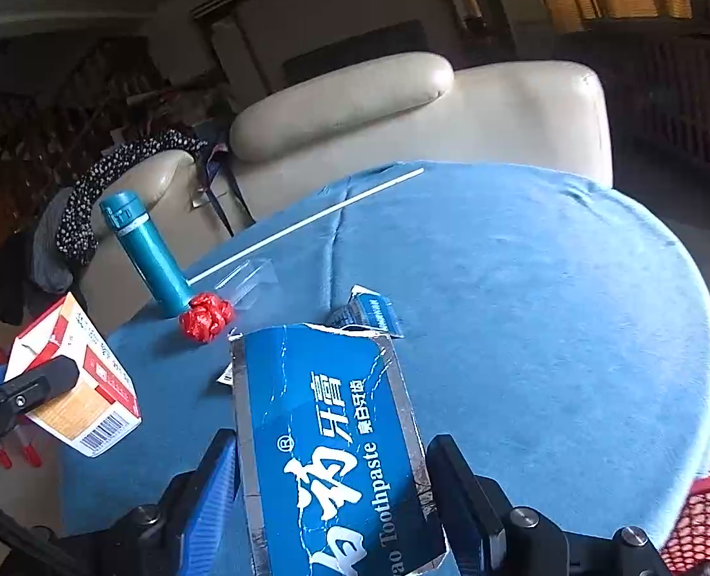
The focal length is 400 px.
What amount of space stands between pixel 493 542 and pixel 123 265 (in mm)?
1213

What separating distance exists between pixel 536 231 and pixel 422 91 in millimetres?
457

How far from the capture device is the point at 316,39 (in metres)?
3.91

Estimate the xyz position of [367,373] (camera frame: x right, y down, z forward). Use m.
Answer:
(0.004, 0.028, 0.129)

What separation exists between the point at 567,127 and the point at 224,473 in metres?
0.91

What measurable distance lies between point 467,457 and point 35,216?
297.1 centimetres

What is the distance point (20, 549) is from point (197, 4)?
5.28 m

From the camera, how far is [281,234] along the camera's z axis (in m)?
0.74

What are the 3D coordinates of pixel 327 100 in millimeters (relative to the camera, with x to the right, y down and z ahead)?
(-52, -402, 779)

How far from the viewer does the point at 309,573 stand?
0.08m

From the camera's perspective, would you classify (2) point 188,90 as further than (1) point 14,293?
Yes

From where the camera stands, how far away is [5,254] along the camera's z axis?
1.07m

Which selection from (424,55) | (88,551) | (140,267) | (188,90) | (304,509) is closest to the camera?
(88,551)

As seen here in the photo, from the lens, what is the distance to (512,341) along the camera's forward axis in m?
0.32

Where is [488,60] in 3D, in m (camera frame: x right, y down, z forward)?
(1.546, -2.632, 3.839)

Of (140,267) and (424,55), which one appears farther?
(424,55)

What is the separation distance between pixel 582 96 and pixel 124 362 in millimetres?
1034

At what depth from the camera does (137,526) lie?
0.07 metres

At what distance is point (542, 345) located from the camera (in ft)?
1.01

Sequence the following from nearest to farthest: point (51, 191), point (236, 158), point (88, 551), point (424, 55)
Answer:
point (88, 551) < point (424, 55) < point (236, 158) < point (51, 191)

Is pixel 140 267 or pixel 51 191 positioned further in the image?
pixel 51 191

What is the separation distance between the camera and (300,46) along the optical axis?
12.974 feet

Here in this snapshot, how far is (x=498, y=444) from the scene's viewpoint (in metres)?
0.25
